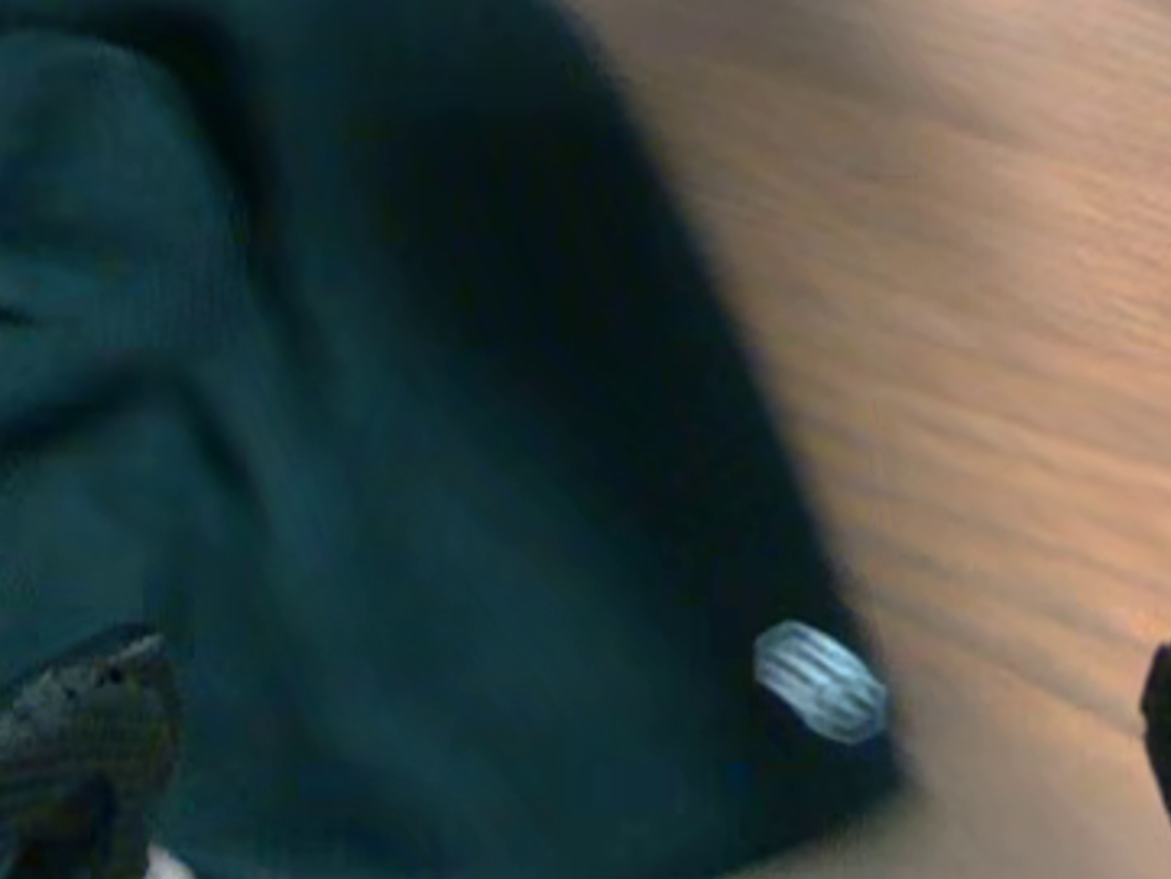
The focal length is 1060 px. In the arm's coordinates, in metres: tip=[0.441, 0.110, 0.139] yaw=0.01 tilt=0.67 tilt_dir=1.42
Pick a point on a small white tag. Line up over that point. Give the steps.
Small white tag: pixel (809, 669)
Going straight down, the gripper lands at: (585, 593)
Offset right in the picture: about 0.048 m
Offset up in the picture: about -0.015 m
Picture right, in the arm's axes = (cos(yaw), sin(yaw)) = (cos(0.01), sin(0.01)) = (1.000, 0.010)
Picture up, in the arm's axes = (-sin(yaw), cos(yaw)) = (-0.010, 1.000)
Move = offset right * picture right + offset up * picture up = 0.048 * (1.000, 0.010) + (-0.015) * (-0.010, 1.000) = (0.048, -0.015) m
Goal = tip + move = (0.441, 0.110) + (0.048, -0.015) = (0.489, 0.095) m
Distance to move = sqrt(0.048^2 + (-0.015)^2) = 0.050 m
Already lined up (within 0.02 m)? 0.050 >= 0.02, so no
